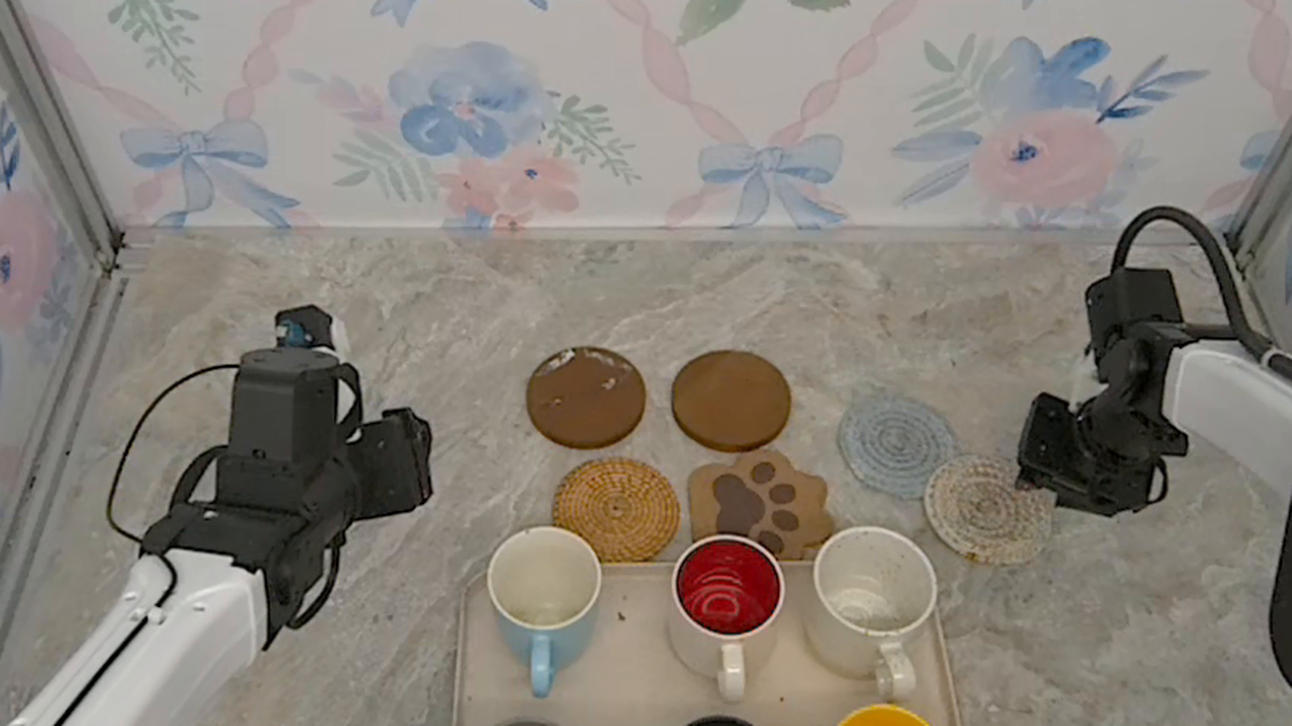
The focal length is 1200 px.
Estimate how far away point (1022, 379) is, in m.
1.12
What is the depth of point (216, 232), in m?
1.24
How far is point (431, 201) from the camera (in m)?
1.23
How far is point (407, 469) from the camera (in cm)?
79.8
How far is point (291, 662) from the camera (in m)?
0.94
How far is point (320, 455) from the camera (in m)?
0.70
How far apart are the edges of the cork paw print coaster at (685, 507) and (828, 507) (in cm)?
12.2
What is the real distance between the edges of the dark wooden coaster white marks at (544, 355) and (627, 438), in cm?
10.9
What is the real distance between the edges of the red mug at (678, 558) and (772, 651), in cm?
10.2
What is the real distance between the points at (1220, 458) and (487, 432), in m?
0.65
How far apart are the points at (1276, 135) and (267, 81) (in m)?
0.97
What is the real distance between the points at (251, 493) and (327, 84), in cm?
56.4
